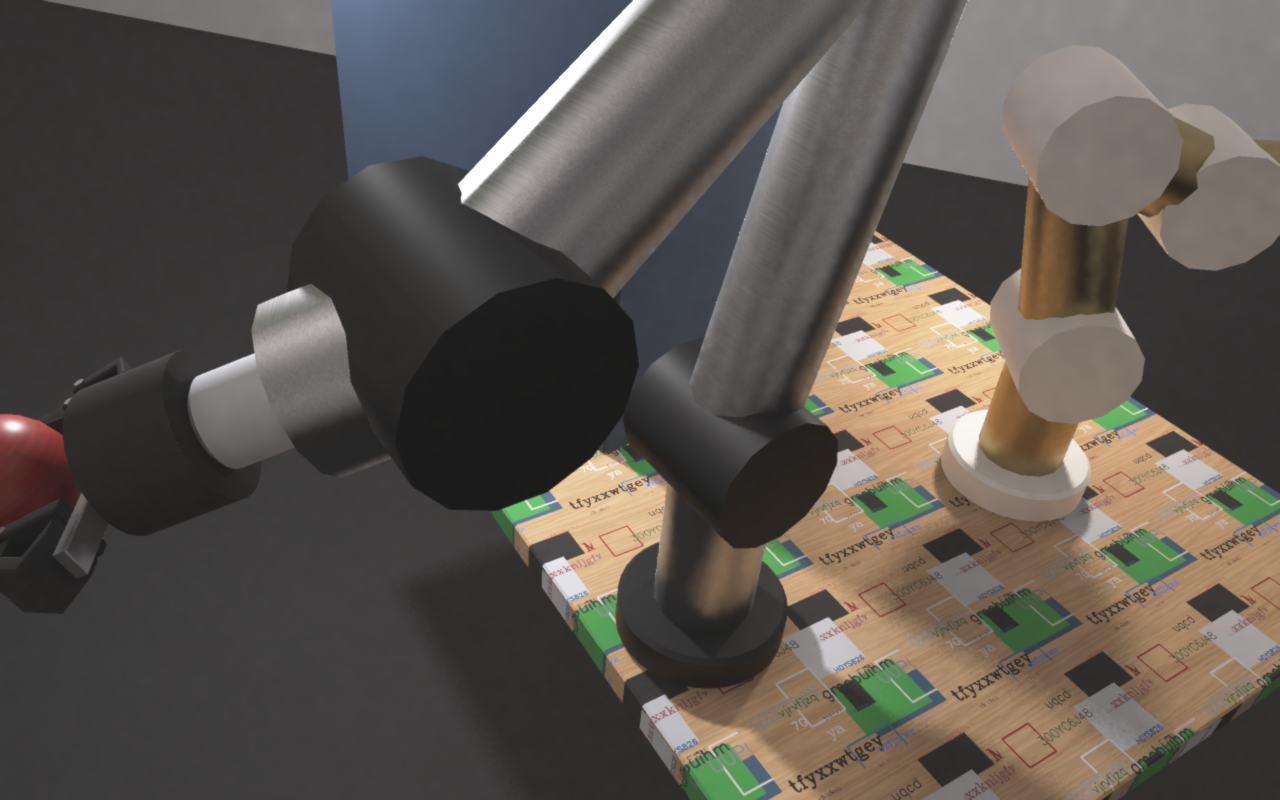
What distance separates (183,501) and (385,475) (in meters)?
1.554

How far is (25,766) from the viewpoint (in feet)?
4.657

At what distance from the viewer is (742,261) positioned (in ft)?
2.122

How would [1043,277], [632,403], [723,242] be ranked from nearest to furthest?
1. [632,403]
2. [1043,277]
3. [723,242]

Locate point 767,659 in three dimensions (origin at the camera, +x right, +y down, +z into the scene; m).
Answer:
(0.100, 0.203, 0.805)

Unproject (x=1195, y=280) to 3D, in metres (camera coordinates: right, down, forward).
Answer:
(1.520, -0.327, 2.822)

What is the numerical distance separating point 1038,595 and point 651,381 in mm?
427

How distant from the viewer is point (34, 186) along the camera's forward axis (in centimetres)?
274.0

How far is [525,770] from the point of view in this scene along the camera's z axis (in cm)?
147.4

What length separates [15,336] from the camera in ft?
7.231

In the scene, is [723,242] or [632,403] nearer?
[632,403]

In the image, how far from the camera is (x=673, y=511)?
2.452 ft

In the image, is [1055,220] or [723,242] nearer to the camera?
[1055,220]

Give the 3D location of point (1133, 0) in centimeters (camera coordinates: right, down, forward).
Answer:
(137.1, -111.0, 286.7)

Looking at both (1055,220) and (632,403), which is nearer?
(632,403)

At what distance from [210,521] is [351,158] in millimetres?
926

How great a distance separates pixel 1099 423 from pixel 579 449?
0.864 metres

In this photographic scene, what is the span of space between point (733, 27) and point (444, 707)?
51.87 inches

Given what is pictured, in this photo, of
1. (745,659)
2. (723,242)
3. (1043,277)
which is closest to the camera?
(745,659)

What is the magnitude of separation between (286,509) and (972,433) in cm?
128.3

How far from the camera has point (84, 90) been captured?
3268 millimetres

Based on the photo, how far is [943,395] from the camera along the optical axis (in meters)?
1.134

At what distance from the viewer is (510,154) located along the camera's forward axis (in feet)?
1.362
